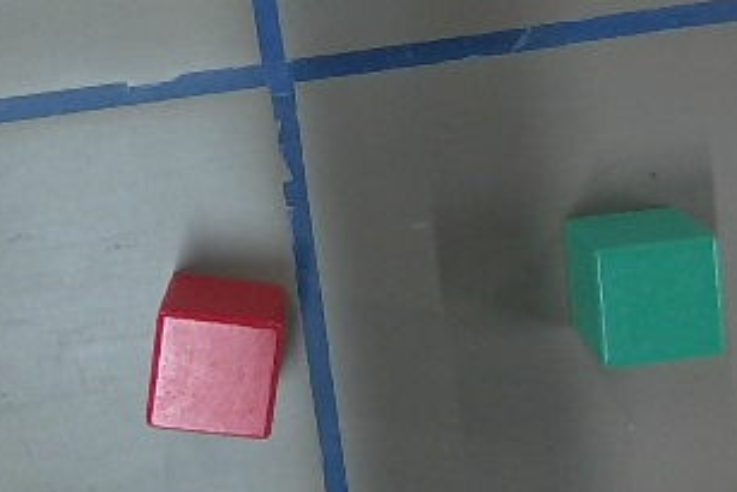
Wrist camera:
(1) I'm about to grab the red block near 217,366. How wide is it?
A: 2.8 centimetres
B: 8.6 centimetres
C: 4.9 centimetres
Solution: C: 4.9 centimetres
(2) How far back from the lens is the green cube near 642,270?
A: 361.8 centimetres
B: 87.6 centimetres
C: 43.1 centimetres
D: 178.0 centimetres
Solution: C: 43.1 centimetres
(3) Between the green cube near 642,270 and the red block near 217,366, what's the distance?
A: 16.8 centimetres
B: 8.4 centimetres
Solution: A: 16.8 centimetres
